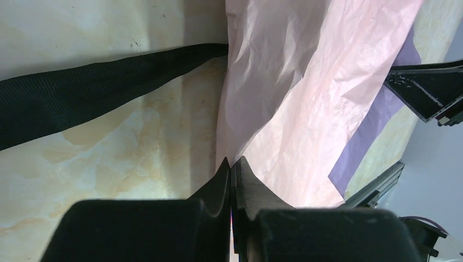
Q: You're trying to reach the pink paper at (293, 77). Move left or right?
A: right
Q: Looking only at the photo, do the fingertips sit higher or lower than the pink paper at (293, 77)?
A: lower
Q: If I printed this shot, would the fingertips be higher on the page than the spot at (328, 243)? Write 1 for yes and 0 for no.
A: 1
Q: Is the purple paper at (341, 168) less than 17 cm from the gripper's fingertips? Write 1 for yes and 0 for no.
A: 0
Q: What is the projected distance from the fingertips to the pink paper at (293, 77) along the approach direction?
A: approximately 4.1 cm
